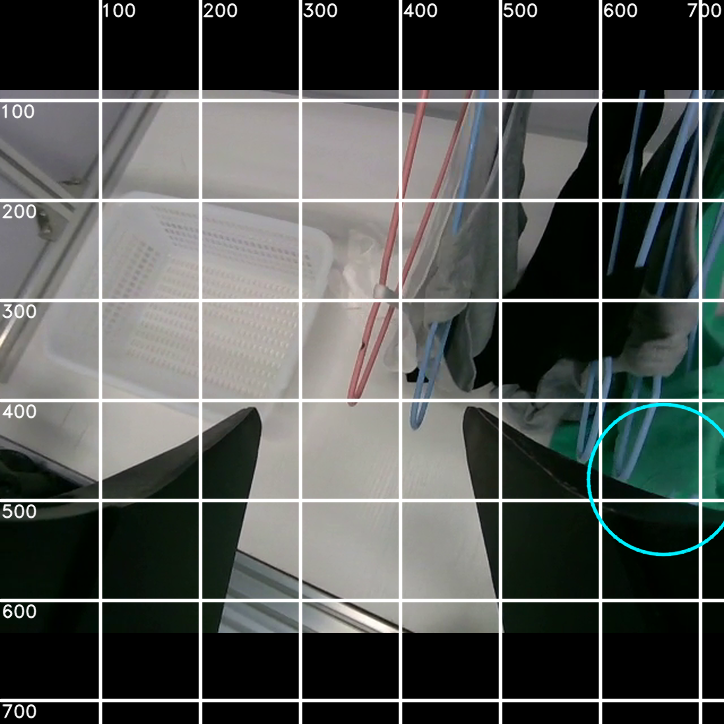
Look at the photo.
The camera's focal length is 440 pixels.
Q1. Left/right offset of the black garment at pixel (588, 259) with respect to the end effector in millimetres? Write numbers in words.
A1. Right by one hundred seventy-four millimetres.

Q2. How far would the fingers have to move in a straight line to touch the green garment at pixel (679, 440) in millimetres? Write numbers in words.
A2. One hundred sixty-two millimetres.

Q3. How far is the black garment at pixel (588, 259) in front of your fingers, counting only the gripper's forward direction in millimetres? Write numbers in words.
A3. One hundred ninety-six millimetres.

